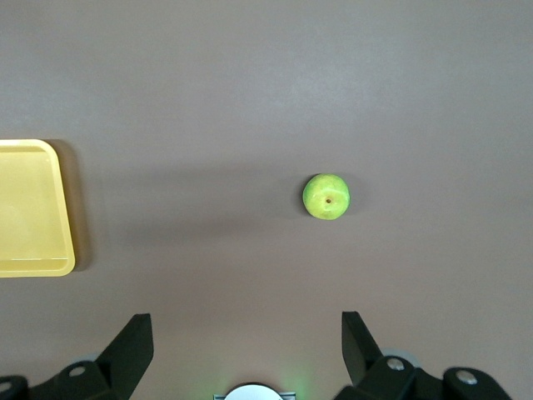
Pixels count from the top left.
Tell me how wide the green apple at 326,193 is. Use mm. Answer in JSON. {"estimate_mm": 80}
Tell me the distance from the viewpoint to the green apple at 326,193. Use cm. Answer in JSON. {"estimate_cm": 54.8}
